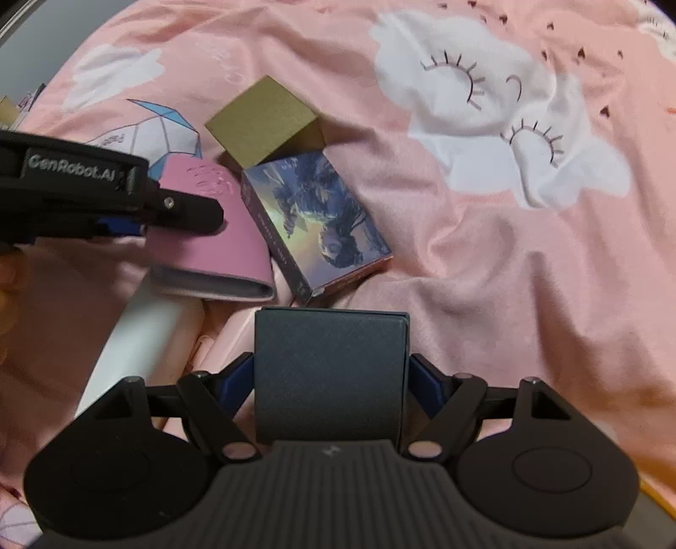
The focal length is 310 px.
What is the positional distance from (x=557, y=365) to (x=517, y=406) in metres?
0.10

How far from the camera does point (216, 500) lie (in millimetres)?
41

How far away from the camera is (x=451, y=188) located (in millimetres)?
189

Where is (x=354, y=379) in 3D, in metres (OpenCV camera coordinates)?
(0.009, 0.036, 0.121)

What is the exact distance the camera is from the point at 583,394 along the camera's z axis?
12.4 cm

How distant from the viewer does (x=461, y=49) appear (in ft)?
0.63

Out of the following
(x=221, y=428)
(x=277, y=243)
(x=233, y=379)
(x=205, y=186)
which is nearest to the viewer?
(x=221, y=428)

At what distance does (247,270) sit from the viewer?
0.16 m

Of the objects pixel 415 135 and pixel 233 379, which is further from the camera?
pixel 415 135

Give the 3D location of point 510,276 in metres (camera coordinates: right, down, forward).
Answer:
(0.086, -0.005, 0.136)

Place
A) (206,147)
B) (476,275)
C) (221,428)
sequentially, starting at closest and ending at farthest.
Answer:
1. (221,428)
2. (476,275)
3. (206,147)

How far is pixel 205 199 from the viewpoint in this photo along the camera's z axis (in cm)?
15.7

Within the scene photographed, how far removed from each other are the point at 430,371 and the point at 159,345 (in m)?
0.14

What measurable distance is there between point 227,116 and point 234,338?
151 millimetres

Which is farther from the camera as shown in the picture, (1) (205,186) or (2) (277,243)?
(1) (205,186)

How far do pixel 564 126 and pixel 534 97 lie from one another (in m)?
0.04

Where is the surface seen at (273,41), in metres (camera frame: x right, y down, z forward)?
(-0.055, -0.229, 0.229)

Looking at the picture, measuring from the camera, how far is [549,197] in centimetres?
17.5

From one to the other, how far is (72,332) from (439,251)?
0.791ft

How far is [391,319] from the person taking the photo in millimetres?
123

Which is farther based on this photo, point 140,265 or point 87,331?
point 140,265

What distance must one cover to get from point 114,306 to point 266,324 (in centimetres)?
13.2

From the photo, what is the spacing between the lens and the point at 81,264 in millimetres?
171
